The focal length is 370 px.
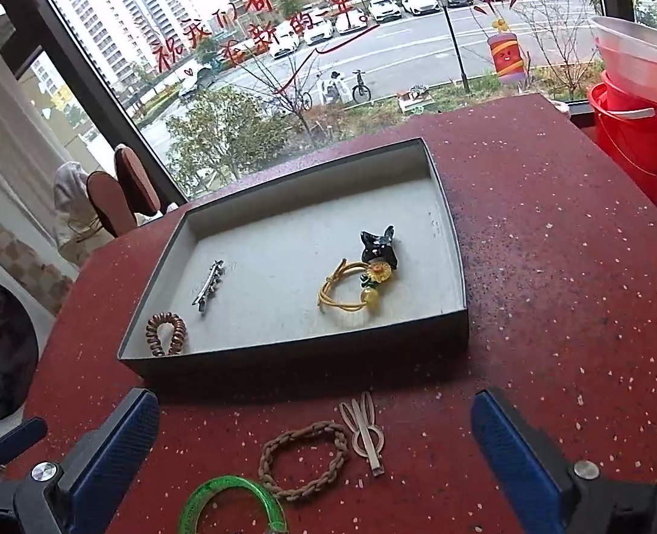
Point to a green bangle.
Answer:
(227, 528)

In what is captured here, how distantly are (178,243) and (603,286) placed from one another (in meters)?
0.421

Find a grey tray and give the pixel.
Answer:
(451, 249)

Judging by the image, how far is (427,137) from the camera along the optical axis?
40.9 cm

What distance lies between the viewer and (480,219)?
0.292m

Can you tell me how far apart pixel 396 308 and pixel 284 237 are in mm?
153

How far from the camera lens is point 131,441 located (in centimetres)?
8.4

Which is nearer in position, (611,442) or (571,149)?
(611,442)

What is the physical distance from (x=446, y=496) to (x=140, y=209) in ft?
3.814

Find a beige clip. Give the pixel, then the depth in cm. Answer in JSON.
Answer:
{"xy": [364, 431], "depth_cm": 20.6}

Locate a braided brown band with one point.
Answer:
[305, 459]

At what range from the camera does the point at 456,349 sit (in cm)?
22.5

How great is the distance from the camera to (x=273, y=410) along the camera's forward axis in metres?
0.242

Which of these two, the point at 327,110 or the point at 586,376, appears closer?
the point at 586,376

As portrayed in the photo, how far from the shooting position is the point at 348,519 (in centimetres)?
17.4

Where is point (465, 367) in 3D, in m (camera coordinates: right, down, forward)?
(0.085, 0.062, 0.214)

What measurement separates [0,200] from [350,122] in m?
1.487

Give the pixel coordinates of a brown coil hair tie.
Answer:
[165, 334]

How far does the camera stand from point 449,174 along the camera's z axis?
0.347 metres

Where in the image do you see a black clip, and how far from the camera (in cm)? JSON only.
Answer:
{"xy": [377, 244], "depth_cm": 28.7}

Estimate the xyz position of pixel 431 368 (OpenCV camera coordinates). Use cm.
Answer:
(6.6, 6.4, 22.3)

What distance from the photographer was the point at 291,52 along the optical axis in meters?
0.979

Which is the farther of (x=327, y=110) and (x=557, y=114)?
(x=327, y=110)
